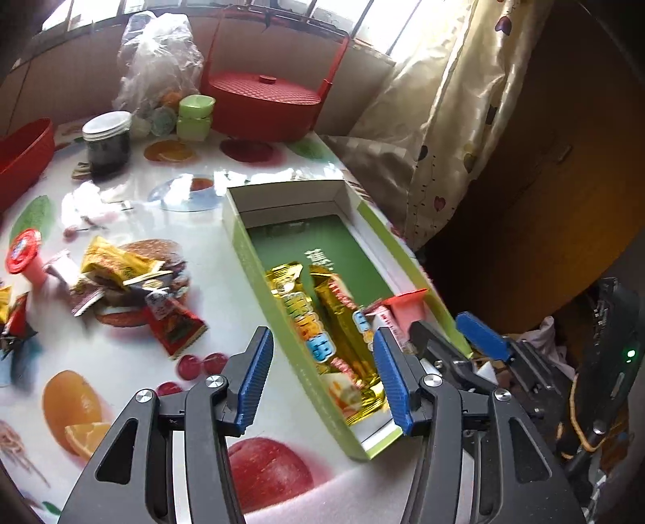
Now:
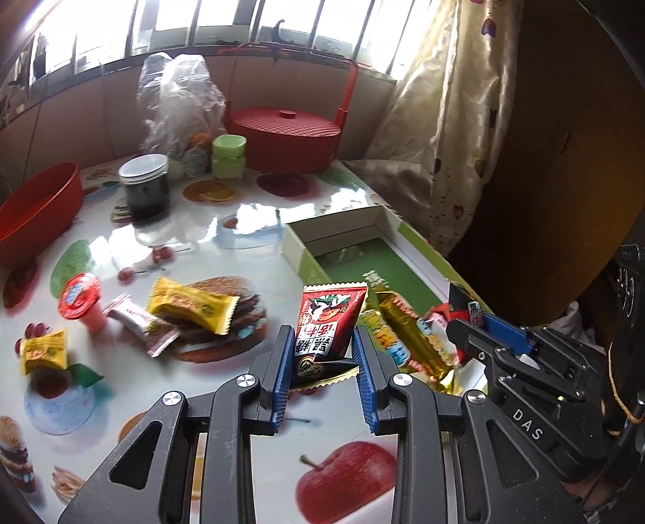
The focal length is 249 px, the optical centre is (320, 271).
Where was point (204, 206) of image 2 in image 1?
[159, 167]
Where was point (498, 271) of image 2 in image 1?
[474, 271]
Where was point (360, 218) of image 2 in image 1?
[316, 191]
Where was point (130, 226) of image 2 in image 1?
[87, 183]
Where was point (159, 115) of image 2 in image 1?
[131, 72]
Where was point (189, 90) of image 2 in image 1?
[168, 48]
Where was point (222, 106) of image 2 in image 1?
[197, 66]
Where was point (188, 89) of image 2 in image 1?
[167, 48]
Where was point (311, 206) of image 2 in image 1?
[269, 174]
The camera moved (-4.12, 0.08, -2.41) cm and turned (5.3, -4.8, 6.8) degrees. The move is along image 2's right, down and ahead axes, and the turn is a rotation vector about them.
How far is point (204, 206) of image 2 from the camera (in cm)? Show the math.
Same point in image 1: (159, 167)
Lens distortion: too large to triangulate
Depth ≈ 29.4 cm
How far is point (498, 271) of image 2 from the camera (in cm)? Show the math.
Same point in image 1: (474, 271)
Lens distortion: too large to triangulate
Depth ≈ 78.9 cm
